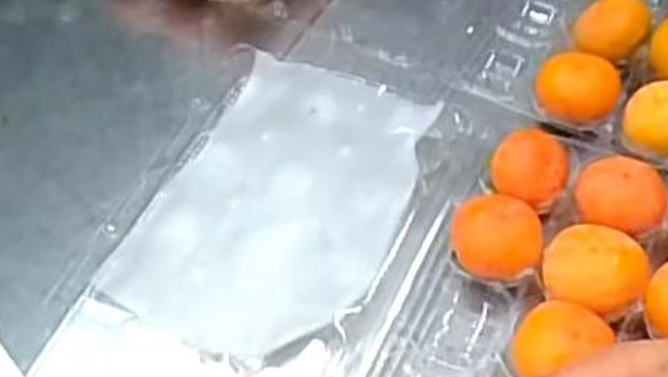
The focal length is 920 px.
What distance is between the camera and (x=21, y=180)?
59.1 centimetres

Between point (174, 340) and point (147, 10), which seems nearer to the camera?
point (174, 340)

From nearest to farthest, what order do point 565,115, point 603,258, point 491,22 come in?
point 603,258
point 565,115
point 491,22

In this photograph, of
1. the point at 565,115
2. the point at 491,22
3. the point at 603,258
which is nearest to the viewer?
the point at 603,258

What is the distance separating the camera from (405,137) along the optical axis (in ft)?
1.84

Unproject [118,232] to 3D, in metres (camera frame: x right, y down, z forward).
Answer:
(-0.129, 0.026, 0.553)

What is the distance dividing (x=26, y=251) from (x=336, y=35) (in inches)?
9.70

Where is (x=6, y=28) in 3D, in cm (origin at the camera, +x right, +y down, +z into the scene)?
(-24.3, -11.9, 68.5)

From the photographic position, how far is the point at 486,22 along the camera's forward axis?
2.055ft

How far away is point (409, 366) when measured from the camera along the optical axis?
1.599 feet

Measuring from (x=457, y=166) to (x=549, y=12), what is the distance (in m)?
0.15

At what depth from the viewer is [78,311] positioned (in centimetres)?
51.7

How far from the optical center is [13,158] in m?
0.60

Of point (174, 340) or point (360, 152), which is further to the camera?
point (360, 152)

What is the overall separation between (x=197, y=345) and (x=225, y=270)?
0.171ft

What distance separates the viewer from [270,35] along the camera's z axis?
650mm

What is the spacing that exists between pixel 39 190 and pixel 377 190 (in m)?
0.21

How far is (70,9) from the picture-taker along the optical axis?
2.271 ft

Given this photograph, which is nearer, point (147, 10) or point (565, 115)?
point (565, 115)

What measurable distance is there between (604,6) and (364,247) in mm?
222

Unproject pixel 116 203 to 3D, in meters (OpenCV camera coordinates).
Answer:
(-0.134, 0.009, 0.569)

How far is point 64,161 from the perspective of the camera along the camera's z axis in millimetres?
597

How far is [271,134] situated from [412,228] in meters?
0.12
